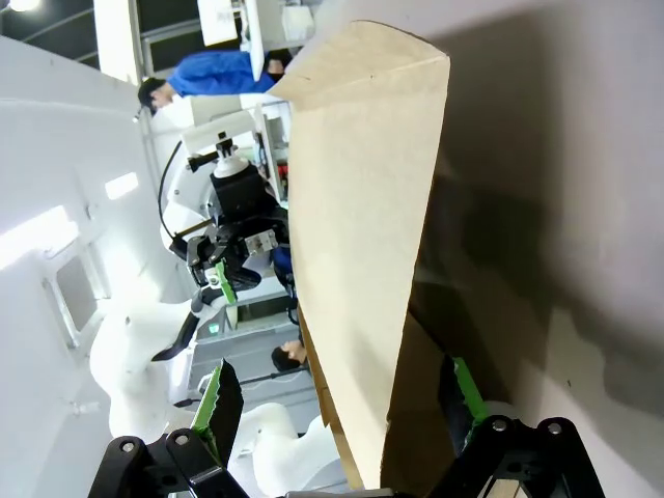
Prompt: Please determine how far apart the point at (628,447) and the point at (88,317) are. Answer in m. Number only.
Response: 3.29

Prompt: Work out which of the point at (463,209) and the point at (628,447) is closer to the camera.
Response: point at (628,447)

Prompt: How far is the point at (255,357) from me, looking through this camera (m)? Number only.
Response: 4.92

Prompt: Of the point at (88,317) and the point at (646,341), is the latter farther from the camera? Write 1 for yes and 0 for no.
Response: 0

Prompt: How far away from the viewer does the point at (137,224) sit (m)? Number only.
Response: 4.24

